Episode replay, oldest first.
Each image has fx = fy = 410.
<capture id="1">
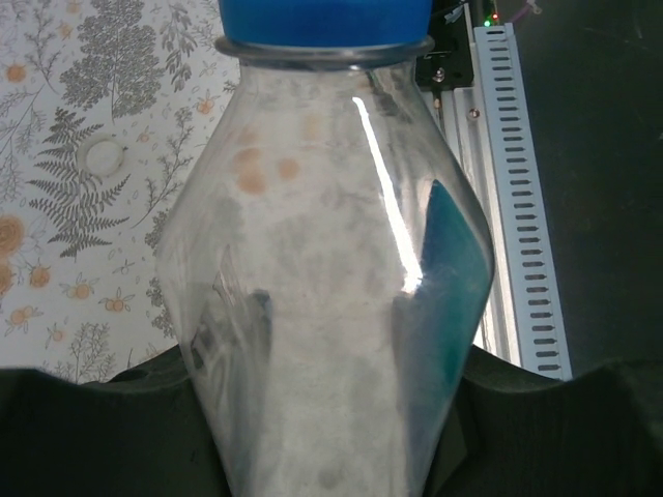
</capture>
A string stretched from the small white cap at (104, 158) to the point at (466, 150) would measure thirty-five centimetres.
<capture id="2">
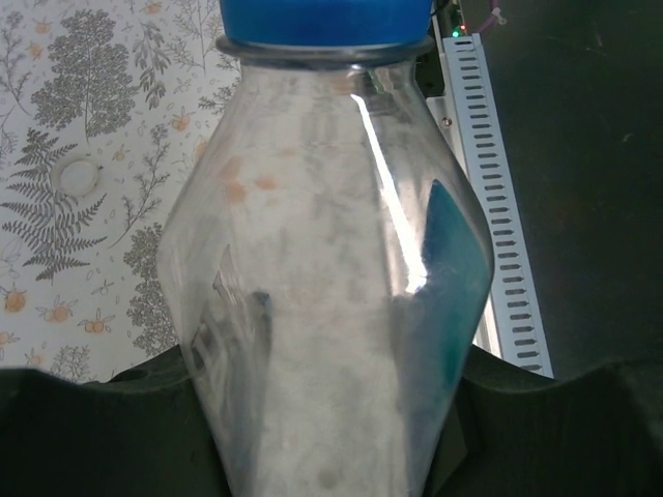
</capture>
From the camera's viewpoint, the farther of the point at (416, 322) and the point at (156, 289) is the point at (156, 289).
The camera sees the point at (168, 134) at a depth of forty centimetres.
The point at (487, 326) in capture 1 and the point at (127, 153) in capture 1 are thirty-seven centimetres apart.
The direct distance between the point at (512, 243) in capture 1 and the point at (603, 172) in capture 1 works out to eleven centimetres.
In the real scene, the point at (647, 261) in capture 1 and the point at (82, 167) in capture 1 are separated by fifty-three centimetres, point to point.
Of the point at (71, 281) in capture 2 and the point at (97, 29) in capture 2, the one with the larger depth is the point at (97, 29) in capture 2.
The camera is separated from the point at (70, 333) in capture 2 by thirty-five centimetres.
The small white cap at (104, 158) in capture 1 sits thirty-nine centimetres from the camera.
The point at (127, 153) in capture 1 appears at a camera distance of thirty-nine centimetres.
